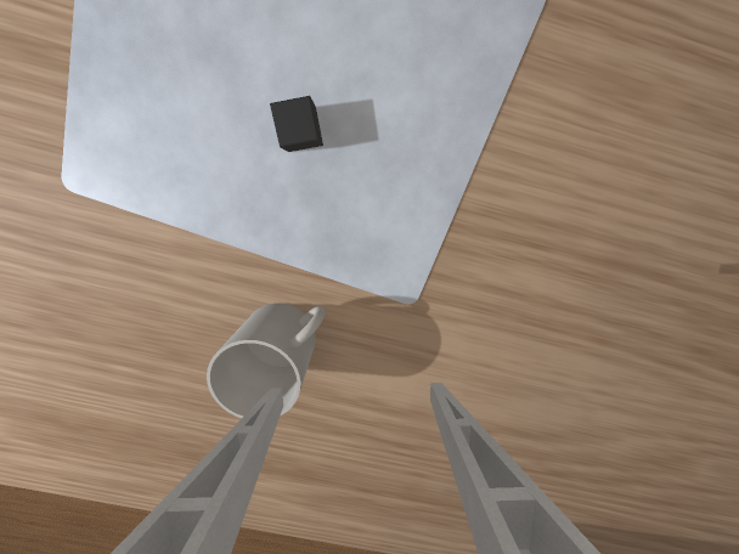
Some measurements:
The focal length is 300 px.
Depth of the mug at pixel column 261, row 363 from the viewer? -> 35.7 centimetres.
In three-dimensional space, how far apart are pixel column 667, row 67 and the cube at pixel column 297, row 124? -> 35.3 centimetres.
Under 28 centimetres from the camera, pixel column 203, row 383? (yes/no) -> No.
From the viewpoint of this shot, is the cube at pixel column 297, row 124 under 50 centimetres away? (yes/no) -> Yes.
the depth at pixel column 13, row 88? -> 28.2 centimetres.
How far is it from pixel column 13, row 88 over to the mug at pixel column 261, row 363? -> 36.2 centimetres.
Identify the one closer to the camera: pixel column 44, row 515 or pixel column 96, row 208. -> Pixel column 96, row 208.
